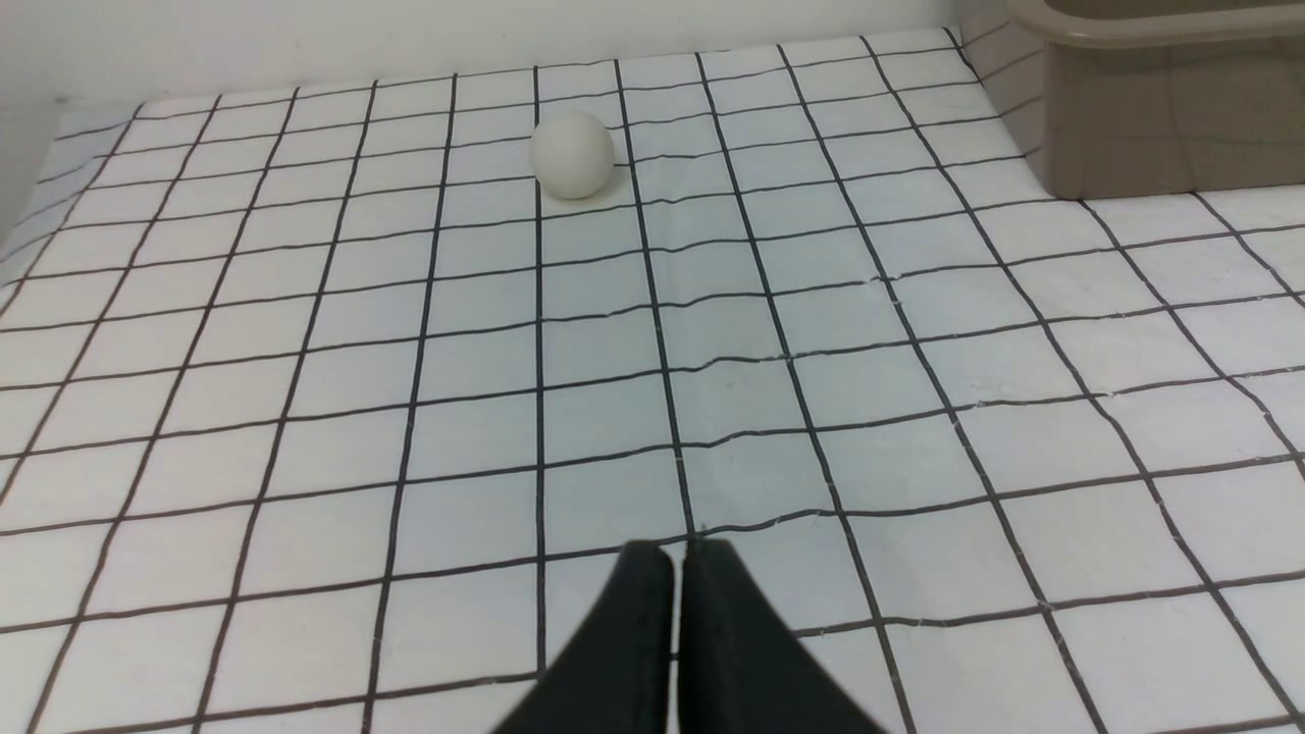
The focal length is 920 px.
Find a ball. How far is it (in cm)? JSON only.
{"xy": [573, 154], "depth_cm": 42.2}
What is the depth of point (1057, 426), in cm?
31.0
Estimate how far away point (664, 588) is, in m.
0.100
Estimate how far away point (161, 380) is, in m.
0.359
